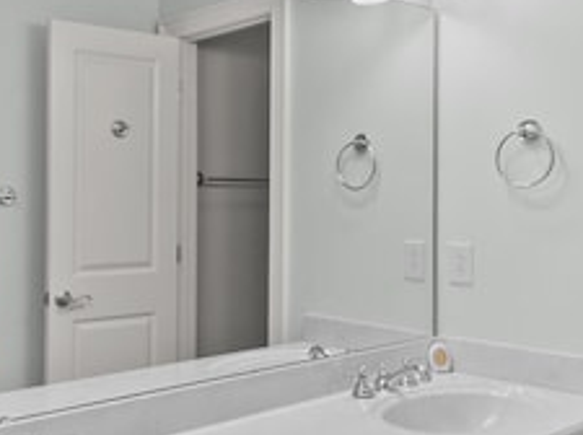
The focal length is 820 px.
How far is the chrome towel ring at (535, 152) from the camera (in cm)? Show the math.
Opposite edges: (525, 118), (525, 191)
True span ≈ 19.5 cm
Span in the image = 191 − 118 = 73 px
Depth = focal length × true span / span in the image = 820 × 19.5 / 73 = 219.0 cm
